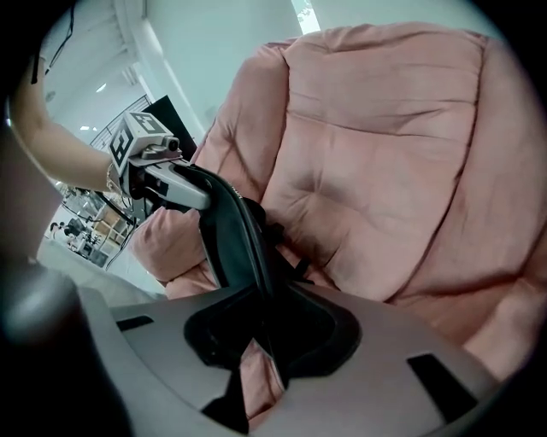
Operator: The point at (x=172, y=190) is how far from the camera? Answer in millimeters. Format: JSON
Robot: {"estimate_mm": 138}
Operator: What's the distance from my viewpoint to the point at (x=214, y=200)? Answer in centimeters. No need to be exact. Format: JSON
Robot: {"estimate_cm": 15}
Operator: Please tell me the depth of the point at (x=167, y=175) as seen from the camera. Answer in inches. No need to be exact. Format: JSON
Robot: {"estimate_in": 5}
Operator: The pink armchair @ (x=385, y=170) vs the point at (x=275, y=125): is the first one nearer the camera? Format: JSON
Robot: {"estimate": true}
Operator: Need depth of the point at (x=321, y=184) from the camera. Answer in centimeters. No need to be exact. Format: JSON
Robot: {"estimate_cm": 25}
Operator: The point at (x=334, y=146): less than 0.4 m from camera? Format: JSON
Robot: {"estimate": true}
